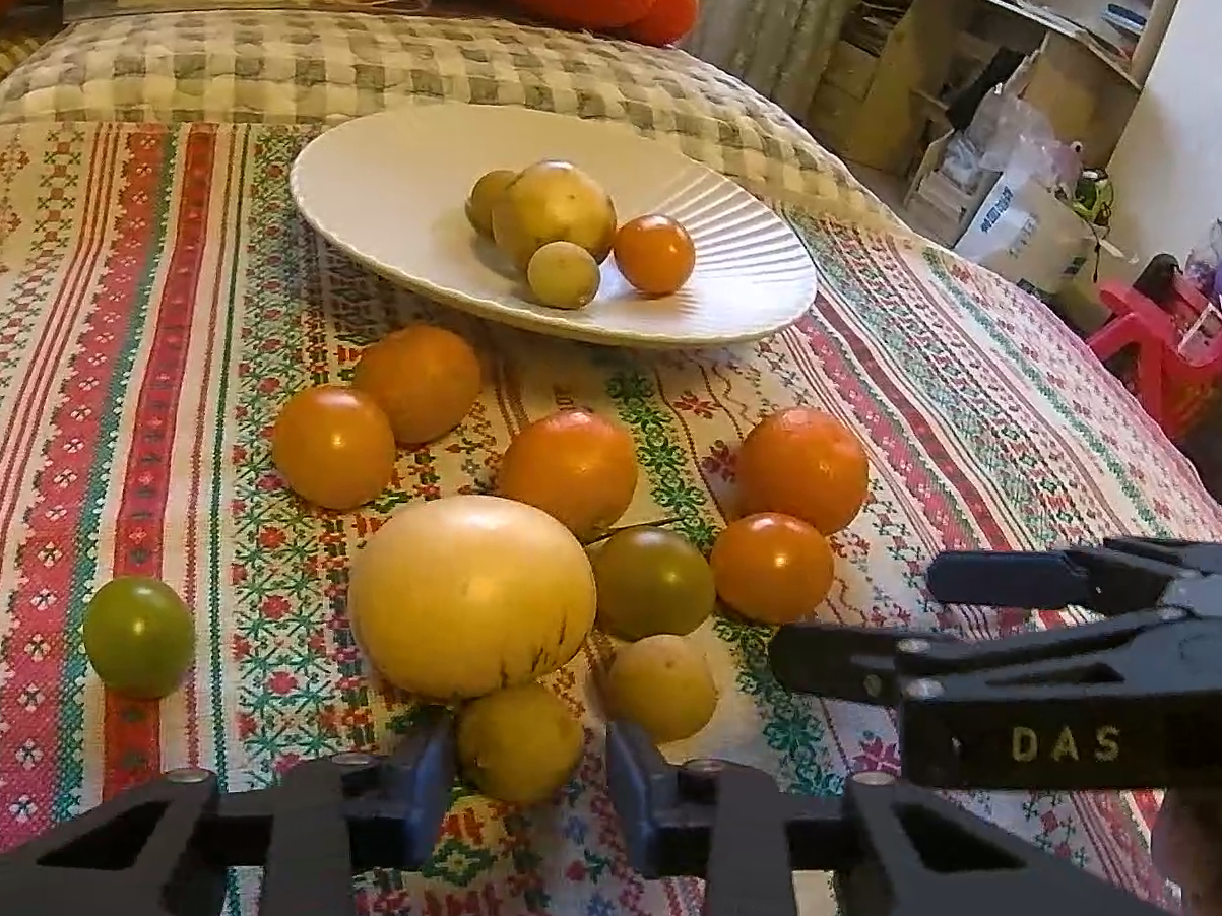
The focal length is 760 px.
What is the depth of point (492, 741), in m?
0.153
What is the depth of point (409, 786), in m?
0.104
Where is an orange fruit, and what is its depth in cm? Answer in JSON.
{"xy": [802, 467], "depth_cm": 21.7}
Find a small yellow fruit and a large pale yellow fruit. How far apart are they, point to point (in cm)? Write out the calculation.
Small yellow fruit: pixel (520, 741), depth ≈ 15.4 cm
Large pale yellow fruit: pixel (469, 595), depth ≈ 15.0 cm
Offset in the image plane ≈ 3.2 cm
Depth offset = 15.4 - 15.0 = 0.4 cm
Distance = √(offset in the image plane² + depth offset²) = √(3.2² + 0.4²) = 3.2 cm
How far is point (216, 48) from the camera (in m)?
0.295
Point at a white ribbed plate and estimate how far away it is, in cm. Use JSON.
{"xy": [385, 183], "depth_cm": 29.1}
